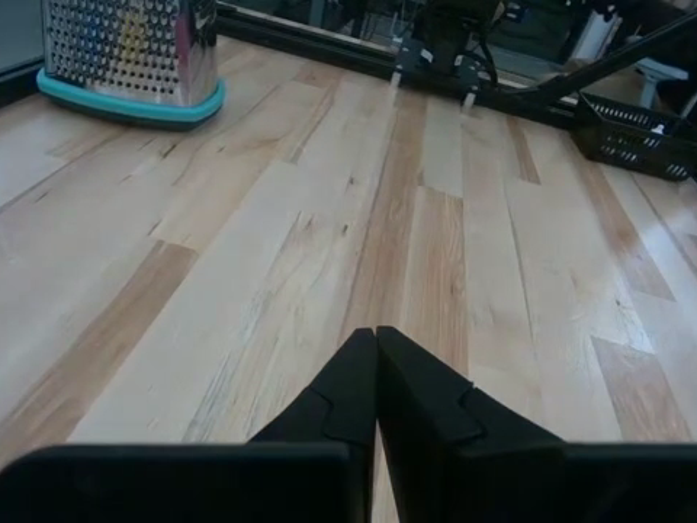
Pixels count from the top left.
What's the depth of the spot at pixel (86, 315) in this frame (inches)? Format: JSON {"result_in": 9.5}
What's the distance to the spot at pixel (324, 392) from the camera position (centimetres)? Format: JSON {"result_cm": 7.1}
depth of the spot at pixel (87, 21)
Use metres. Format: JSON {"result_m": 0.371}
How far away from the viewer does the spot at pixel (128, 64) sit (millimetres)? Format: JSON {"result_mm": 385}
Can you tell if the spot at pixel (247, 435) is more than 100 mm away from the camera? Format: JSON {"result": true}
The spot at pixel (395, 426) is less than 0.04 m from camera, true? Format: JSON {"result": false}
